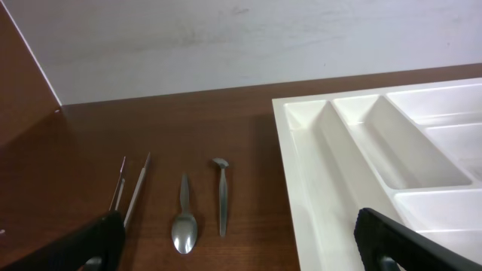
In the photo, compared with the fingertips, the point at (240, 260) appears lower.
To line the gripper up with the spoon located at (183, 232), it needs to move 6.2 centimeters to the left.
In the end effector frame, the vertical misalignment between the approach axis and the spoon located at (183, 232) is 13.4 centimeters down.
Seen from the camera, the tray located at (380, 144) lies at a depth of 36.9 centimeters.
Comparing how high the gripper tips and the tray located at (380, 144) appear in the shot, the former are lower.
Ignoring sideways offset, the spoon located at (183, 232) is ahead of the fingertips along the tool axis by 11.7 centimeters.
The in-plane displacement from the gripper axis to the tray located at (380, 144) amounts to 21.0 centimeters to the right and 10.1 centimeters down.
